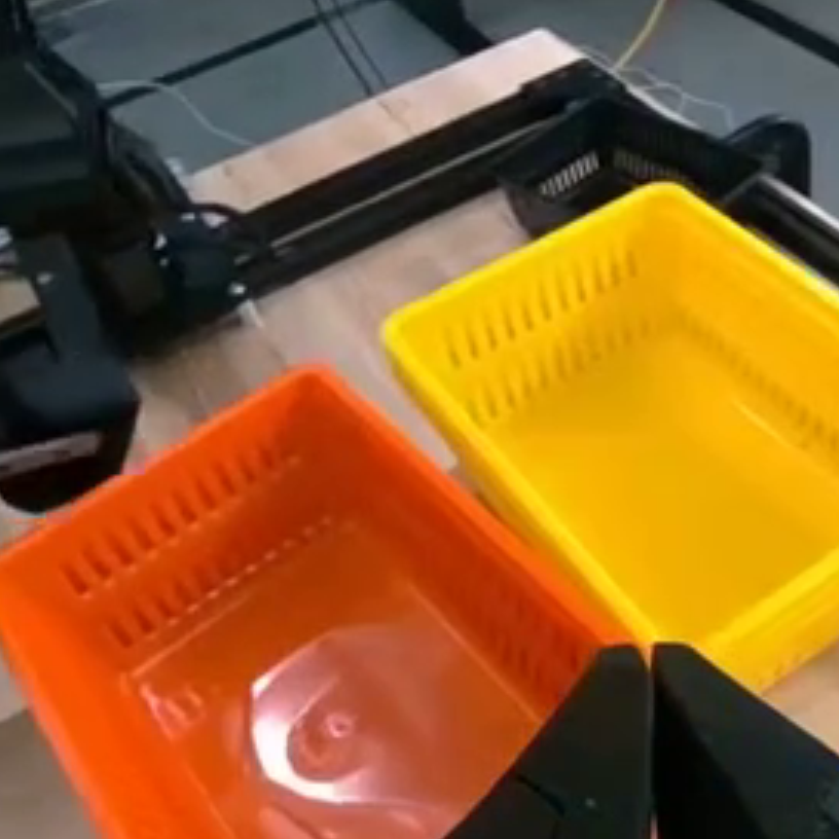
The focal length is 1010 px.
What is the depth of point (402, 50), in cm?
289.2
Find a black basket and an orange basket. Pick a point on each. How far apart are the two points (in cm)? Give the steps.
Black basket: at (612, 146), depth: about 73.3 cm
Orange basket: at (297, 646), depth: about 31.2 cm
Difference across the image: about 33.4 cm
Depth difference = 73.3 - 31.2 = 42.1 cm
Distance = sqrt(difference across the image^2 + depth difference^2) = sqrt(33.4^2 + 42.1^2) = 53.7 cm
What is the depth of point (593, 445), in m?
0.346
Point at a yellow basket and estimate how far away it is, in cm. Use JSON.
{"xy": [701, 424], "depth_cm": 34.8}
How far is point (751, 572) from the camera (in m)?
0.315
